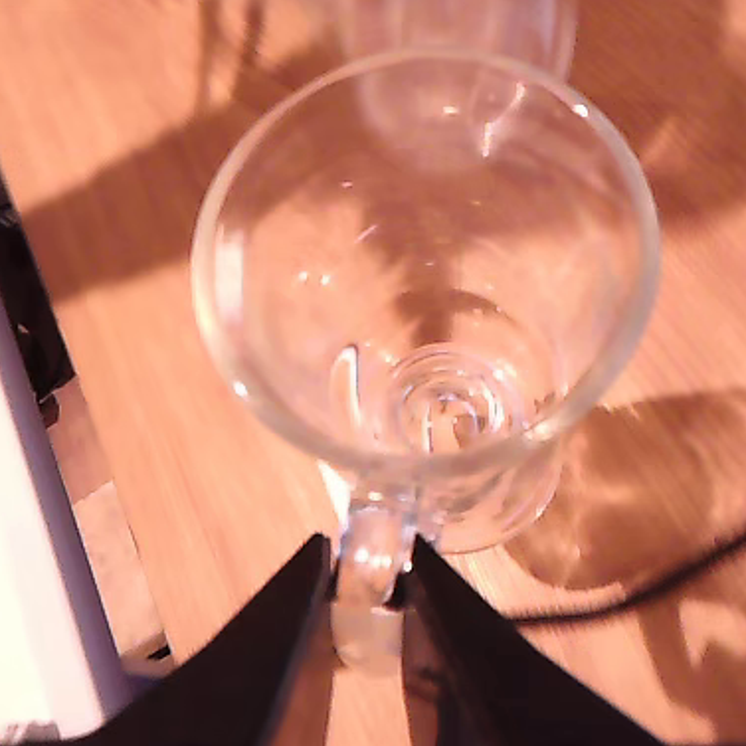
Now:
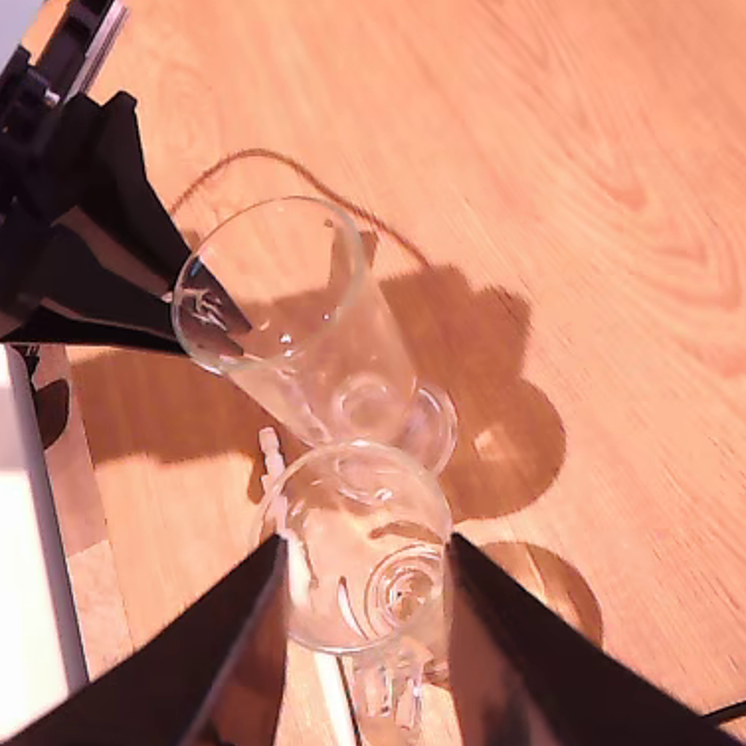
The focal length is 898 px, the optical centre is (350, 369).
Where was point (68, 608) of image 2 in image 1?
[50, 482]
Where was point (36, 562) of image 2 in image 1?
[8, 436]
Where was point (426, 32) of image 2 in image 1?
out of view
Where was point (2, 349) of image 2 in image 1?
out of view
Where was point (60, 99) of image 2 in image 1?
out of view
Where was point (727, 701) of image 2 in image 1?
out of view
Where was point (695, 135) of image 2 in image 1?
out of view
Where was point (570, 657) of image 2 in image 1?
on the gripper
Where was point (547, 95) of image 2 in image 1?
out of view
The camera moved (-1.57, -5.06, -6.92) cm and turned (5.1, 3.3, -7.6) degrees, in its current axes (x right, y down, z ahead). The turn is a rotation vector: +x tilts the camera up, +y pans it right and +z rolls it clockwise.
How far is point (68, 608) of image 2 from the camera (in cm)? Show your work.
Match in image 1: (50, 482)
Lens distortion: small
Without the rotation = (50, 482) rotated by (-5.1, -3.3, 7.6) degrees = (-31, 522)
Parallax in x = -31 - 68 = -99 px
Pixels from centre = -31 - 350 = -381 px
Depth = (focal length × move right - pixels from centre × move ahead) / parallax = (898 × (-1.57) - (-381) × (-6.92)) / (-99) = (-1409.86 - 2636.52) / (-99) = -4046.38 / (-99) = 40.9 cm
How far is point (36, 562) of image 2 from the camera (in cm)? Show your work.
Match in image 1: (8, 436)
Lens distortion: small
Without the rotation = (8, 436) rotated by (-5.1, -3.3, 7.6) degrees = (-67, 468)
Parallax in x = -67 - 36 = -103 px
Pixels from centre = -67 - 350 = -417 px
Depth = (focal length × move right - pixels from centre × move ahead) / parallax = (898 × (-1.57) - (-417) × (-6.92)) / (-103) = (-1409.86 - 2885.64) / (-103) = -4295.5 / (-103) = 41.7 cm
